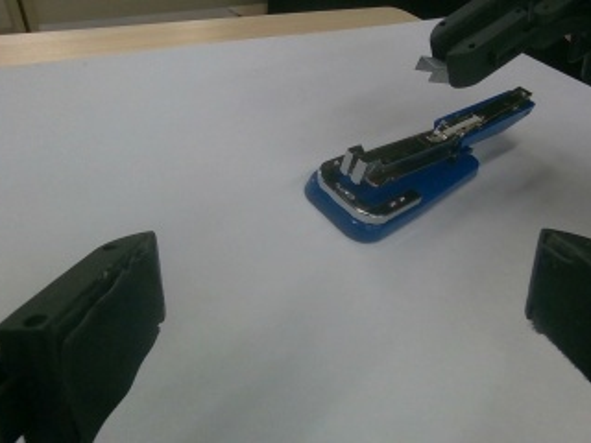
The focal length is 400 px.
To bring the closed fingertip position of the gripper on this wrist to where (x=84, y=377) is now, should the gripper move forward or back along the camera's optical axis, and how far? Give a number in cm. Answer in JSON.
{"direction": "back", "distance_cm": 4.9}

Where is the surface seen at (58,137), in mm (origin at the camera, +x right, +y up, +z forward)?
(-141, 50, 240)

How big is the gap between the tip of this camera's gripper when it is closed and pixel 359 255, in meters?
0.106

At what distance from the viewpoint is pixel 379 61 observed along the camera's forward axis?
1.359ft

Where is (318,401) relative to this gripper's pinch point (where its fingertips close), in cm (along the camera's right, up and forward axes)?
(-0.3, -6.4, 4.4)

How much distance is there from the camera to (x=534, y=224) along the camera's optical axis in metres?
0.266

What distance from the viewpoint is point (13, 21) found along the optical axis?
117.7cm

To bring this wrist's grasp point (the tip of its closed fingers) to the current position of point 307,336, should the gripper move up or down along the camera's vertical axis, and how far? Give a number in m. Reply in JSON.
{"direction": "down", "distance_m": 0.043}

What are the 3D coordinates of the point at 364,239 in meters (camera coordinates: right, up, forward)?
(0.039, -0.010, 0.222)

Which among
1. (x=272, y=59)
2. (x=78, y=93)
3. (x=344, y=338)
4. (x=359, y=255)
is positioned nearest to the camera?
(x=344, y=338)

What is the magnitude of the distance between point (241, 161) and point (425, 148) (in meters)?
0.116

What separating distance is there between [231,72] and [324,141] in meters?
0.110

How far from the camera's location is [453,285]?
0.213m

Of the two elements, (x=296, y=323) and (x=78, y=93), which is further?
(x=78, y=93)

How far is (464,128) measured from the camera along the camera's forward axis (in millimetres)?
277

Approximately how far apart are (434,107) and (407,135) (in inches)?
2.71

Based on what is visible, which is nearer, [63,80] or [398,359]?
[398,359]

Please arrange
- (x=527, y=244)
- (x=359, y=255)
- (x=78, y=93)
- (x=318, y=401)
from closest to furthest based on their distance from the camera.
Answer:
(x=318, y=401) → (x=359, y=255) → (x=527, y=244) → (x=78, y=93)

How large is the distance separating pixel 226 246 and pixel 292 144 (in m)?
0.105

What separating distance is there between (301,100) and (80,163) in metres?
0.173

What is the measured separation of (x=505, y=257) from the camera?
0.236 m

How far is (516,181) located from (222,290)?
0.782ft

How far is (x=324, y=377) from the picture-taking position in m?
0.165

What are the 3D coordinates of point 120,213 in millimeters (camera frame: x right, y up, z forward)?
(-89, 4, 208)

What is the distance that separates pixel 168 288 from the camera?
182mm

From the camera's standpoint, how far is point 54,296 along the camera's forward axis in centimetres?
6.6
